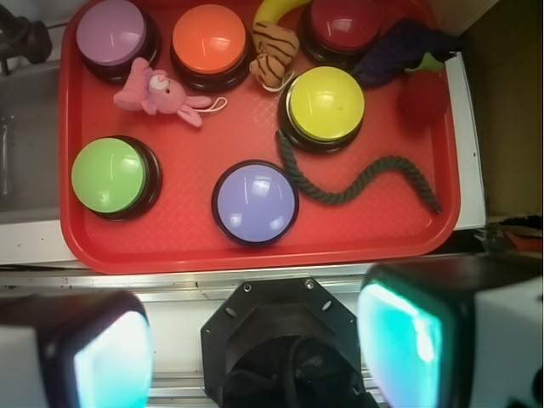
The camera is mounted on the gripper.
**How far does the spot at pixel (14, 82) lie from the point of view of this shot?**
11.6 in

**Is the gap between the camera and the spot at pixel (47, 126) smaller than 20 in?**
yep

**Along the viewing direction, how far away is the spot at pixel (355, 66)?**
11.3 in

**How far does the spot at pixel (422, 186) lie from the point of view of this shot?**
11.3 in

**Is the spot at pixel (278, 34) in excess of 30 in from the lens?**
nope

